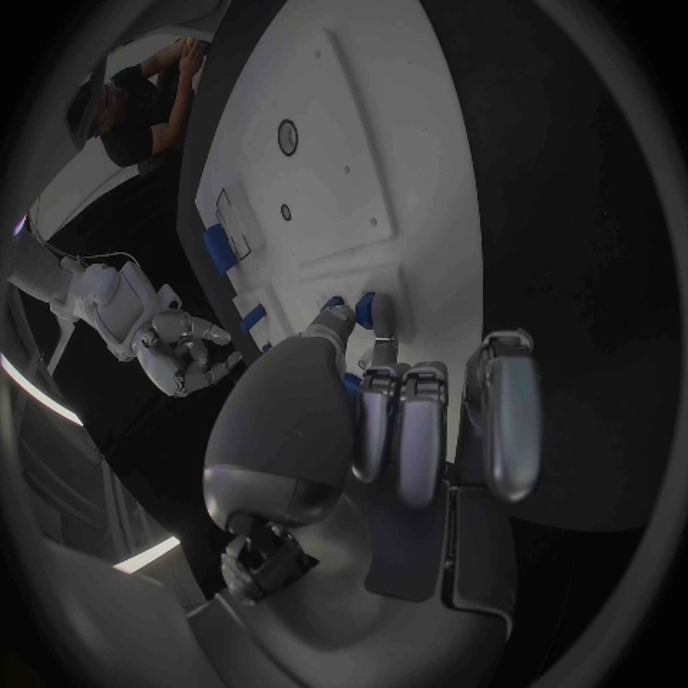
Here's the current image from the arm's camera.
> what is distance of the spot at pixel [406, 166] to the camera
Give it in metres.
~0.087 metres.
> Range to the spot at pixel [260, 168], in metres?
~0.133 metres.
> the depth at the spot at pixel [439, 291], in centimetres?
~11.7 centimetres.
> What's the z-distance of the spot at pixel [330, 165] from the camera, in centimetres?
~10.2 centimetres.
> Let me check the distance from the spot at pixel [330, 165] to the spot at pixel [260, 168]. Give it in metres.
~0.080 metres.
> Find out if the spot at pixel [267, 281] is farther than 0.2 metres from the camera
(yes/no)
Yes.
